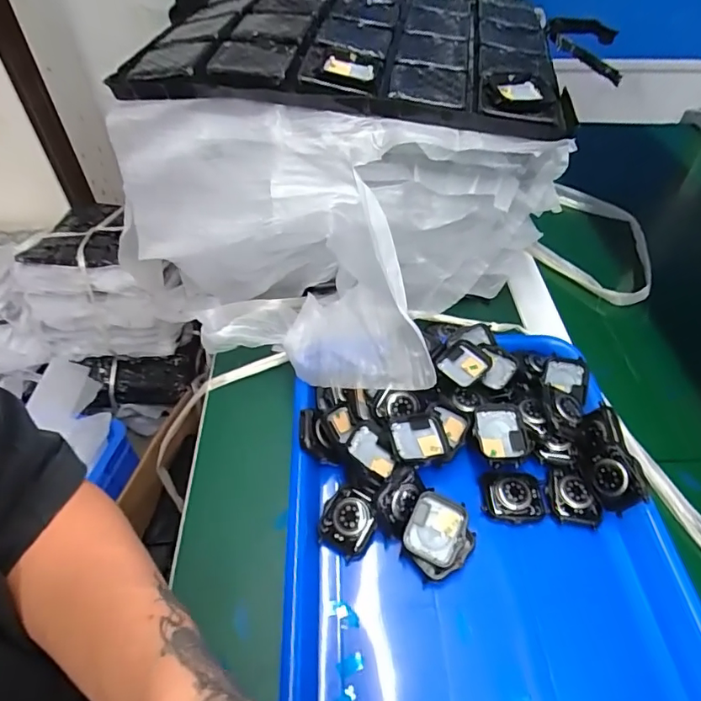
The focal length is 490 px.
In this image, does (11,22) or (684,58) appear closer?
(11,22)

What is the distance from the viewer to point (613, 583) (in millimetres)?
324

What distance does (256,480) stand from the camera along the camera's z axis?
18.82 inches

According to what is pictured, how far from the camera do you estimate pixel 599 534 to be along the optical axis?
0.34m

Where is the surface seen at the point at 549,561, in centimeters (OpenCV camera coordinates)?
(13.8, 14.6, 33.8)

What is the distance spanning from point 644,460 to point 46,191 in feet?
4.56

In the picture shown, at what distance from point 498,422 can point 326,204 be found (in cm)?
20.6

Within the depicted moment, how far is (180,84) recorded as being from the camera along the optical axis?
1.157 feet

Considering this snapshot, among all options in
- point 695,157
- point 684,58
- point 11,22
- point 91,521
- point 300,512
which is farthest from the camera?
point 684,58

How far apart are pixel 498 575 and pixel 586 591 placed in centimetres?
5.7

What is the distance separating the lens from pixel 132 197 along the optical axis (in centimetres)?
40.1

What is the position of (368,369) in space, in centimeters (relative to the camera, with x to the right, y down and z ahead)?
(1.4, 1.4, 37.9)

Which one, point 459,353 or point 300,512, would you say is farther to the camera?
point 459,353

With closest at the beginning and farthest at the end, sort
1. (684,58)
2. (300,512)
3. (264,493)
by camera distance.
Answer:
1. (300,512)
2. (264,493)
3. (684,58)

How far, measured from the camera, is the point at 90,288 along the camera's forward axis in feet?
3.15

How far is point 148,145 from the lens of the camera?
38.0 cm

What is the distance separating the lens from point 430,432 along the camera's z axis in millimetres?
374

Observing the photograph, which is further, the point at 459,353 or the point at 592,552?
the point at 459,353

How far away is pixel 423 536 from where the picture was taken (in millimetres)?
335

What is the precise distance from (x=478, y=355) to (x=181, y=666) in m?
0.30

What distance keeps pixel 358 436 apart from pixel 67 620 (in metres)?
0.20

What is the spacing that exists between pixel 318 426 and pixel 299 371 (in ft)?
0.16

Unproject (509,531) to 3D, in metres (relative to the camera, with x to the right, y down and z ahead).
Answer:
(0.114, 0.129, 0.349)
